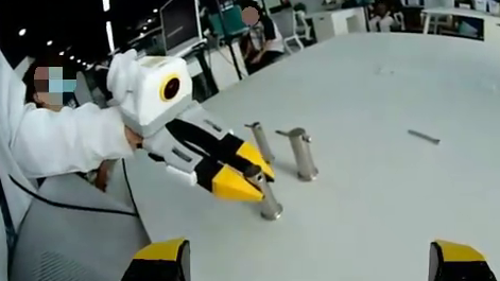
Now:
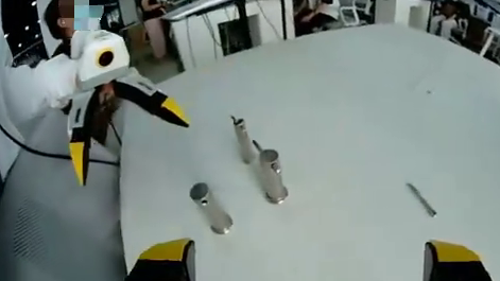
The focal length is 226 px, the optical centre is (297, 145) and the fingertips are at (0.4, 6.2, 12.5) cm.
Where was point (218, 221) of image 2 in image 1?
[269, 207]
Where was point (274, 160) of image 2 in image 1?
[302, 134]
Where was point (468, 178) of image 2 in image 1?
[453, 113]
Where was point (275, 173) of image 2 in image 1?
[305, 145]
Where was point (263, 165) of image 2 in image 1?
[293, 142]
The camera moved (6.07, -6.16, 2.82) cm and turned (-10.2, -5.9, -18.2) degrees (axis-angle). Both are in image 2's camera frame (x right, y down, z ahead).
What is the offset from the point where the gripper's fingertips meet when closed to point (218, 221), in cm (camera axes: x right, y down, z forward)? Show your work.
Match in image 1: (269, 207)
Lens distortion: too large to triangulate
Depth by eye ≈ 20.5 cm
Right of the camera ≈ -7.9 cm
Down from the camera ≈ 7.5 cm
From the fingertips = (right, down, depth) − fingertips = (-7.9, 7.5, 20.5) − (0.4, 6.2, 12.5) = (-8.3, 1.3, 8.0) cm
If I closed now, would that point be between the fingertips? no
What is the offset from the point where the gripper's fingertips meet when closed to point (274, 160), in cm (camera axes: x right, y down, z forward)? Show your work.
Match in image 1: (302, 134)
Lens distortion: small
With the camera's turn undone = (302, 134) rotated by (10.2, 5.9, 18.2) degrees = (335, 99)
Parallax in x = 335 − 274 = 61 px
Pixels from centre = 335 − 297 = 38 px
Depth = (focal length × move right − pixels from centre × move ahead) ÷ parallax = (226 × 6.07 − 38 × 2.82) ÷ 61 = (1371.82 − 107.16) ÷ 61 = 1264.66 ÷ 61 = 20.7 cm
Right of the camera = (x − centre x) × depth ÷ focal length = (274 − 297) × 20.7 ÷ 226 = -2.1 cm
Down from the camera = (y − centre y) × depth ÷ focal length = (160 − 145) × 20.7 ÷ 226 = 1.4 cm
From the fingertips = (right, down, depth) − fingertips = (-2.1, 1.4, 20.7) − (0.4, 6.2, 12.5) = (-2.5, -4.8, 8.2) cm
If I closed now, would that point be between the fingertips? no
